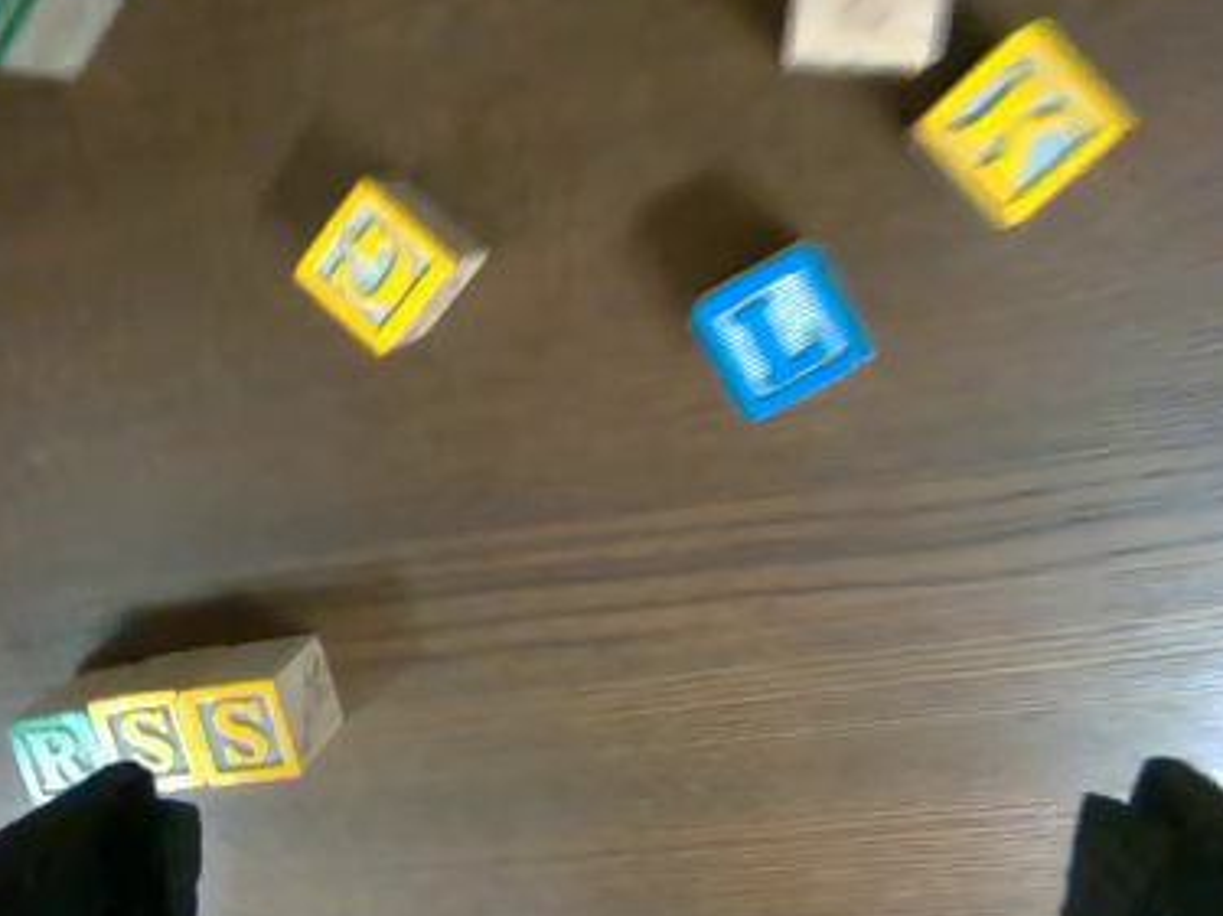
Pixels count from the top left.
- To nest the blue cube at 777,327 onto the yellow cube at 1032,118, which horizontal direction must the blue cube at 777,327 move as the camera sees it: left or right? Answer in JSON.
- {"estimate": "right"}
- To put the yellow cube at 1032,118 on the opposite side of the blue cube at 777,327 in the camera's view, should it be moved left or right? Answer in JSON.
- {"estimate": "left"}
- Which is nearer to bumping into the top border of the picture: the blue cube at 777,327 or the yellow cube at 1032,118? Answer in JSON.
- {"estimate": "the yellow cube"}
